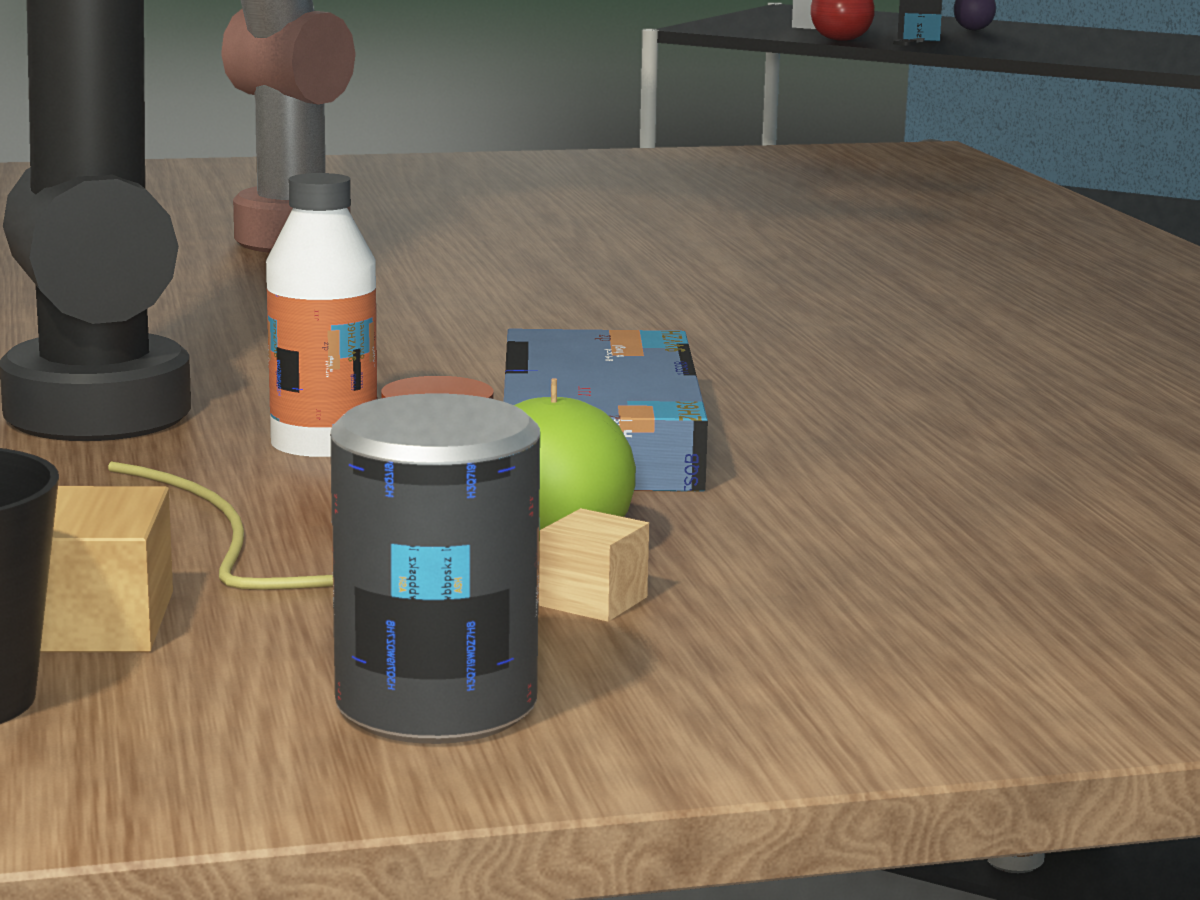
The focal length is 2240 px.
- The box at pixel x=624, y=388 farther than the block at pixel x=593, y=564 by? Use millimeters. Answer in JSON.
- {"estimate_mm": 201}
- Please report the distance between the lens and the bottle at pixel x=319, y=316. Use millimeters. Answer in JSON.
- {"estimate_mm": 1086}
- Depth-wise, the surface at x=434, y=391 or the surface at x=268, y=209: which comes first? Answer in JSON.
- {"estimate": "surface at x=434, y=391"}
